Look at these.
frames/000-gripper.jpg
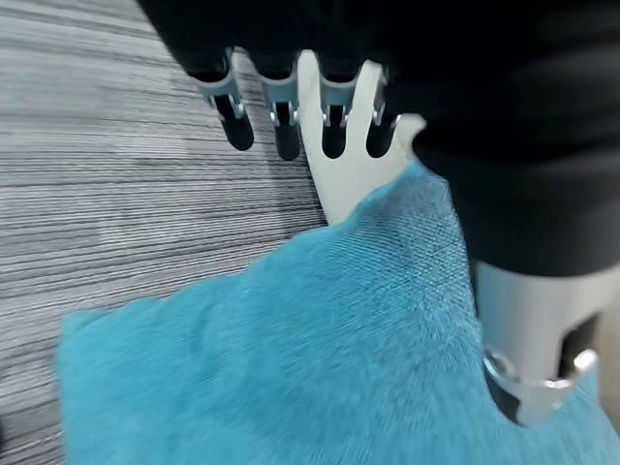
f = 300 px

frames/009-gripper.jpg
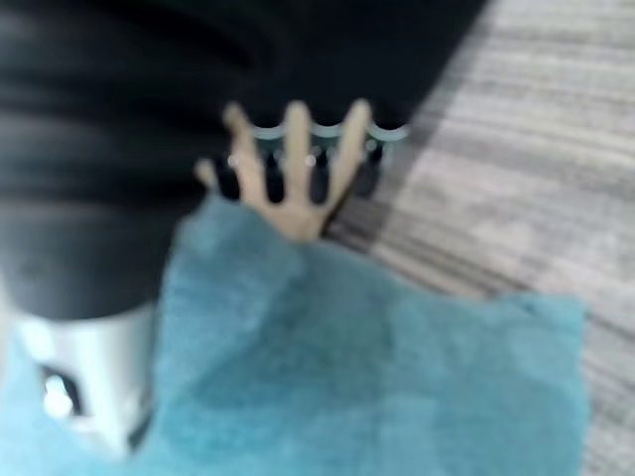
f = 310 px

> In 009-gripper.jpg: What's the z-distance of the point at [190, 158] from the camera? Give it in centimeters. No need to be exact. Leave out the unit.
6
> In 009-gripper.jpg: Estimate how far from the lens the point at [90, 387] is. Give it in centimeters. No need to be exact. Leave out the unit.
8
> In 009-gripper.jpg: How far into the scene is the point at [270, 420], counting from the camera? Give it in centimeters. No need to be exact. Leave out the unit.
13
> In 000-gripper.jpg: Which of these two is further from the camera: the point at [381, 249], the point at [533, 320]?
point at [381, 249]
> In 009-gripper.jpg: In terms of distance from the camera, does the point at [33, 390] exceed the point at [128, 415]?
yes
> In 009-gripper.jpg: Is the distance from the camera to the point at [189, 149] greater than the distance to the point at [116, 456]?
no
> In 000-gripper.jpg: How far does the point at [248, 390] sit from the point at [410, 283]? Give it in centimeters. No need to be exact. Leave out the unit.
11
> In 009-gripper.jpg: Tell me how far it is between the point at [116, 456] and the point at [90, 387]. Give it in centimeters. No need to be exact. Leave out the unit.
5
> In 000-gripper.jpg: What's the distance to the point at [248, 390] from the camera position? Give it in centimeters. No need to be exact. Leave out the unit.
17
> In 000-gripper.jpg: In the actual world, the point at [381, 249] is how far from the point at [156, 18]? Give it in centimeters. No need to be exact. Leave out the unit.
12
